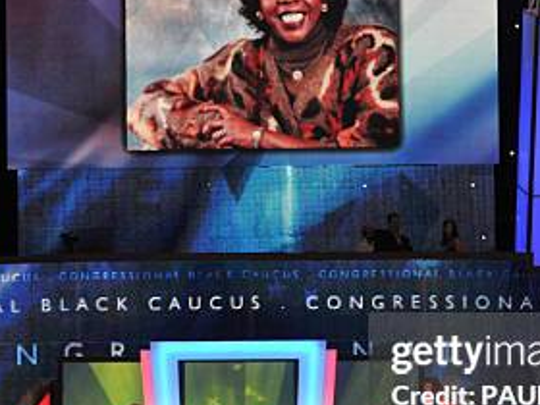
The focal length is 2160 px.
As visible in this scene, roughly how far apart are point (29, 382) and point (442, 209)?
5.72m

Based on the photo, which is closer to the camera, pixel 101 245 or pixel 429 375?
pixel 429 375

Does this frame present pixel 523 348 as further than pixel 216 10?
No

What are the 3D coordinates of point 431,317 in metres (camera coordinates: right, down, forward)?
(1.44, 1.03, 19.30)

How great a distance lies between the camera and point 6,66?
22.9 metres

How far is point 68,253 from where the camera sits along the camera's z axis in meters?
19.9

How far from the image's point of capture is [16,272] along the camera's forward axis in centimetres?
1942

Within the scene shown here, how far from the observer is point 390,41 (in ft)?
75.6

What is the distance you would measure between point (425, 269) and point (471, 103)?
390cm

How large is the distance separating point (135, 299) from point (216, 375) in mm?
1144

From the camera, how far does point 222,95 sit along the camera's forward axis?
2310cm

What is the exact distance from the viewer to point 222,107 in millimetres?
23102

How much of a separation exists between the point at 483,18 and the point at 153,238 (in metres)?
4.20

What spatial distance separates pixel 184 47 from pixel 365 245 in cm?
290

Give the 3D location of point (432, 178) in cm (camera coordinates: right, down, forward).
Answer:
(174, -26, 2306)

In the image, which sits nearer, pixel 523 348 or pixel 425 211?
pixel 523 348

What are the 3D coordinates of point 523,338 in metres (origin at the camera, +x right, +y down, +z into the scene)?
(2.27, 1.21, 19.30)

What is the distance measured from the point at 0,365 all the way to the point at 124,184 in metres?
4.32

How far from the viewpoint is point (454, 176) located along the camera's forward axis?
23.1 metres

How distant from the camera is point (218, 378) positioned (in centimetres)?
1877

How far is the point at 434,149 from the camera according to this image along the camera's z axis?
900 inches
